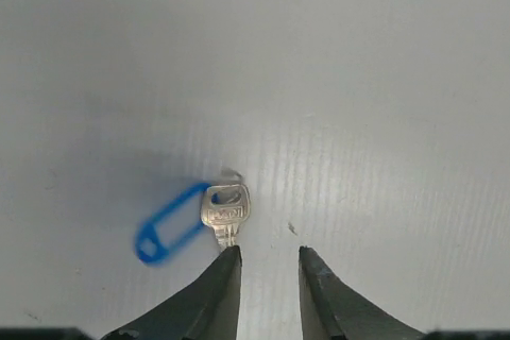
[request] What lateral offset separates the blue tag from the gripper's fingertips?
[reply] 4.9 centimetres to the left
[request] What lateral offset separates the single key from the gripper's fingertips?
[reply] 2.2 centimetres to the left
[request] If the gripper moves 6 centimetres in the direction it points, is it still short of the blue tag, or not?
[reply] no
[request] What is the distance between the camera and the single key?
[reply] 20.3 centimetres
